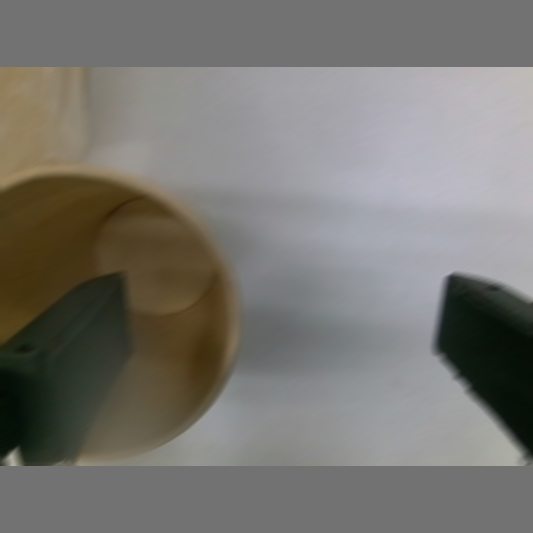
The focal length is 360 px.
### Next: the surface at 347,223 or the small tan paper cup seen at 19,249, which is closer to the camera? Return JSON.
{"answer": "small tan paper cup seen at 19,249"}

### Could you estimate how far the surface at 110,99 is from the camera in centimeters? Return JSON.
{"answer_cm": 14.6}

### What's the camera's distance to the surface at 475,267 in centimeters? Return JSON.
{"answer_cm": 17.2}

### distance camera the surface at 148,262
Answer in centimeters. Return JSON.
{"answer_cm": 15.7}

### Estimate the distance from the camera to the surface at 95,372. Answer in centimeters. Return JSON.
{"answer_cm": 7.4}

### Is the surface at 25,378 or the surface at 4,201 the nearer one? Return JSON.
{"answer": "surface at 25,378"}

